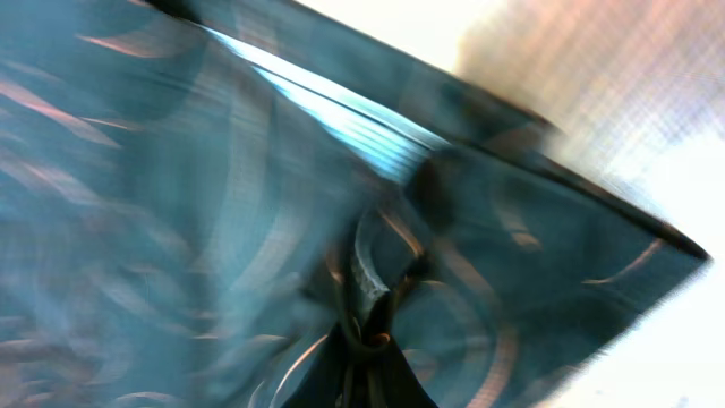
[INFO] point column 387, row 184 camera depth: 11 cm.
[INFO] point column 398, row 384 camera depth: 6 cm.
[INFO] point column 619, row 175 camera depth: 9 cm.
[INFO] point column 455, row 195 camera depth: 10 cm.
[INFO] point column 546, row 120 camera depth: 9 cm.
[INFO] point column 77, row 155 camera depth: 14 cm.
